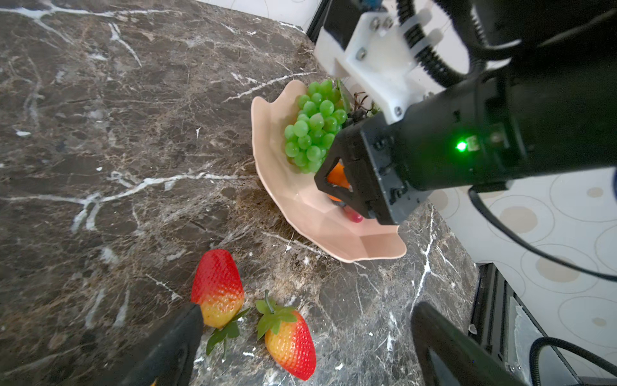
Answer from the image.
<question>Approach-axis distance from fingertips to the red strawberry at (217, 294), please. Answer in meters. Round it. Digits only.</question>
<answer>0.06</answer>
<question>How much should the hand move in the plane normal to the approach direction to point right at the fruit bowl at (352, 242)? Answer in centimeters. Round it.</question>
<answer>6 to the right, 8 down</answer>
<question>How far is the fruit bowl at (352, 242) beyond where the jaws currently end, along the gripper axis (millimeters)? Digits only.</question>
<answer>145</answer>
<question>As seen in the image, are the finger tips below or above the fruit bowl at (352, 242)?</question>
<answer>below</answer>
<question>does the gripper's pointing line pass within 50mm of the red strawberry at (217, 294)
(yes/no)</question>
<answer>no</answer>
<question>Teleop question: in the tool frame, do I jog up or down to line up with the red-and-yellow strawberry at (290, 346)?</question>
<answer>down</answer>
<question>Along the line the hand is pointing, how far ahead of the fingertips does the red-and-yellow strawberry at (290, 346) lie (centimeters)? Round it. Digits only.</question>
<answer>5</answer>
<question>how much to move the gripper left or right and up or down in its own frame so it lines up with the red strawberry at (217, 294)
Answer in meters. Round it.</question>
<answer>0.07 to the left, 0.05 down</answer>
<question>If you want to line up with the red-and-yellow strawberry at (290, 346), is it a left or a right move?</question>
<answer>left</answer>
